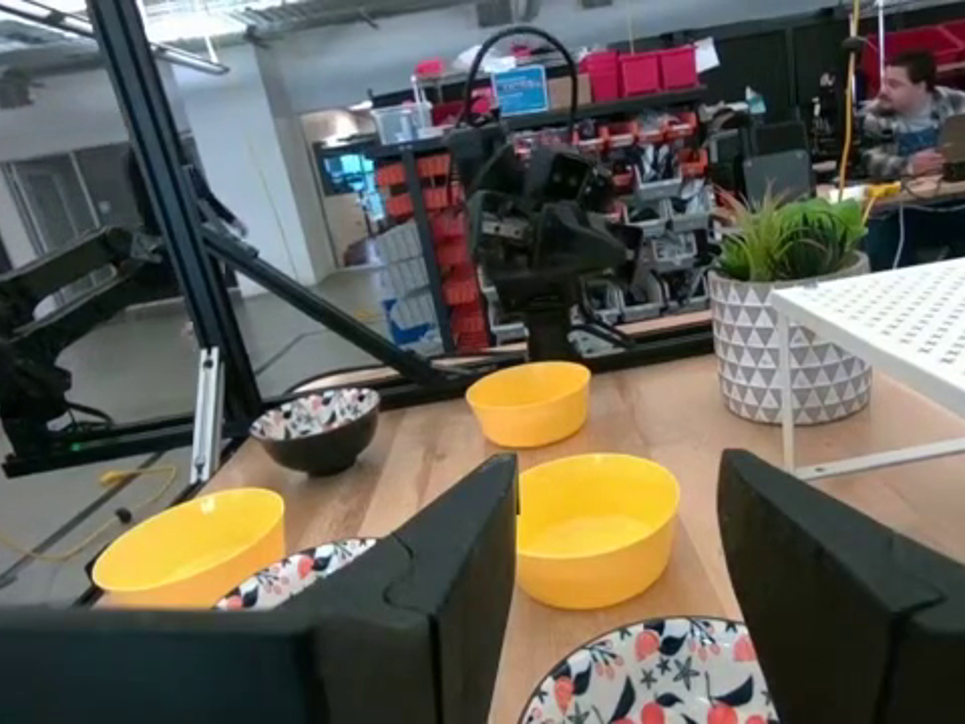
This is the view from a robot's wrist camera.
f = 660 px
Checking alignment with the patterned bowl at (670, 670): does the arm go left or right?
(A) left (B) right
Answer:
B
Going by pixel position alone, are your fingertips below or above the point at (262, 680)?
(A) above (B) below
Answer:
A
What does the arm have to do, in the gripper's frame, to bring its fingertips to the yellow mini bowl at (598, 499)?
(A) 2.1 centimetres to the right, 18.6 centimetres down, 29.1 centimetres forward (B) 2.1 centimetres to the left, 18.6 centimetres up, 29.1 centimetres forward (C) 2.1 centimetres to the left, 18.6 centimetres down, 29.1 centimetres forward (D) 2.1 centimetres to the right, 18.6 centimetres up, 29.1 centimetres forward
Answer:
A
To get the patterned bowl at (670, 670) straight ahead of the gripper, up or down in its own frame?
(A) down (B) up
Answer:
A
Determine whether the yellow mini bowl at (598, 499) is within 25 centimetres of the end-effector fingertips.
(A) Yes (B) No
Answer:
B
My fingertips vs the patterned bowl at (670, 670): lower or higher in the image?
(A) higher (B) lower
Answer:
A
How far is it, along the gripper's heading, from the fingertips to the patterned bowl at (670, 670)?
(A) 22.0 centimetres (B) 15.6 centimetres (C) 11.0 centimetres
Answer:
C
